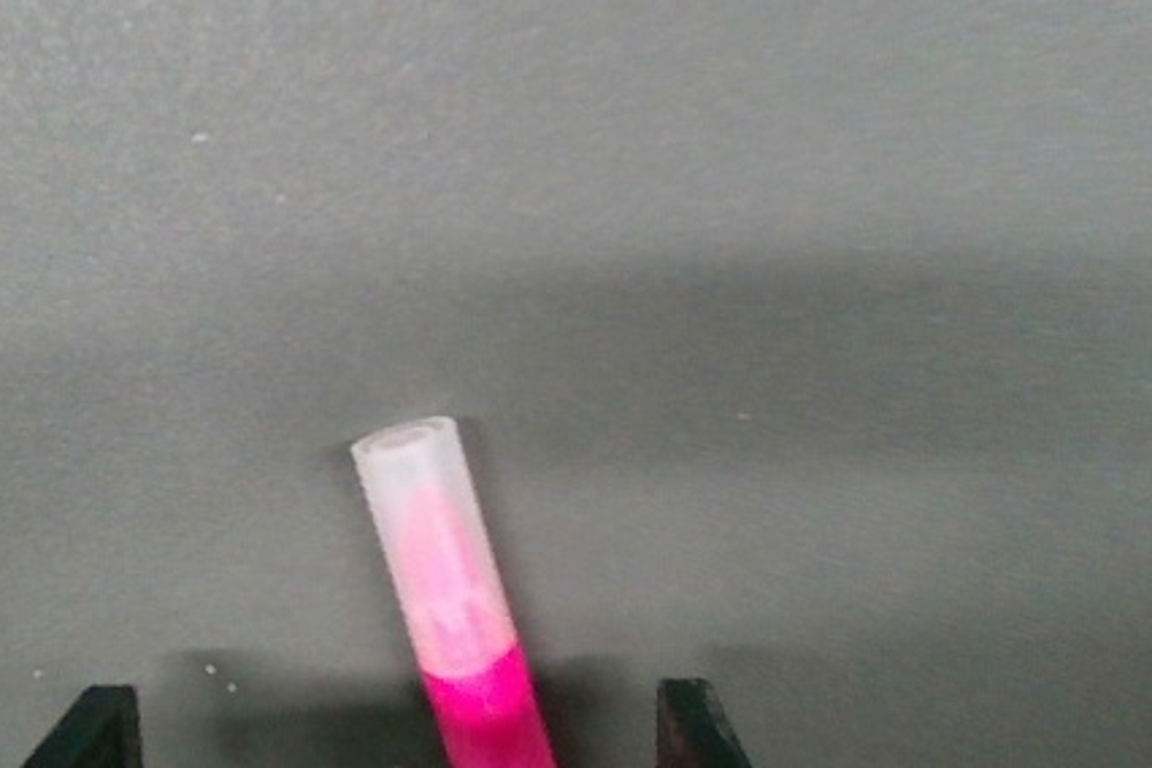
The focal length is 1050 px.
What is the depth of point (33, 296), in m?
0.152
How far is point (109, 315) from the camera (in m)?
0.153
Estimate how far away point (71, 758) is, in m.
0.131
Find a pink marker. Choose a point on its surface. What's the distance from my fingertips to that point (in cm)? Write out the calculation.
Where the fingertips would meet: at (402, 764), depth: about 16.4 cm
Pink marker: at (480, 680), depth: about 15.4 cm
Ahead = object depth - fingertip depth = 15.4 - 16.4 = -1.0 cm
Right of the fingertips: about 1.2 cm
Down from the fingertips: about -1.6 cm
Straight-line distance = sqrt(ahead^2 + right^2 + down^2) = sqrt((-1.0)^2 + 1.2^2 + (-1.6)^2) = 2.2 cm
